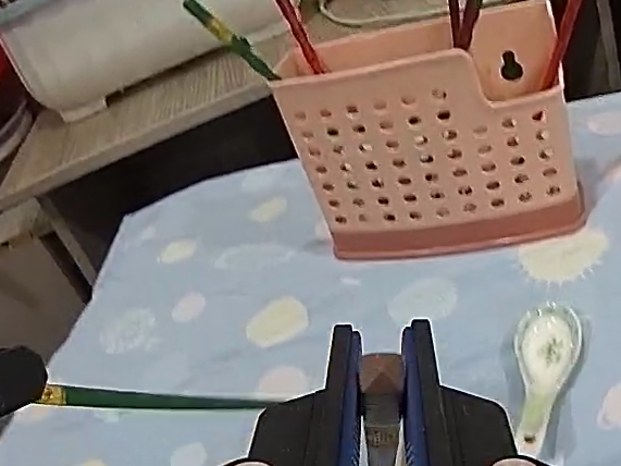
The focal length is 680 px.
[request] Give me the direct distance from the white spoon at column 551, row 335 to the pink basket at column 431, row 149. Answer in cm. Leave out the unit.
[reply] 14.1
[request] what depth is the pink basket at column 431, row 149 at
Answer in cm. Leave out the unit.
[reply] 43.0
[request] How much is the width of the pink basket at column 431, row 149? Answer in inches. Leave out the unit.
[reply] 7.1
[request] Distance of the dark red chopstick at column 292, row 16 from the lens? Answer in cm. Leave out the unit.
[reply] 47.0
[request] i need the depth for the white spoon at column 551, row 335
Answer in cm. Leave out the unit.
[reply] 36.5
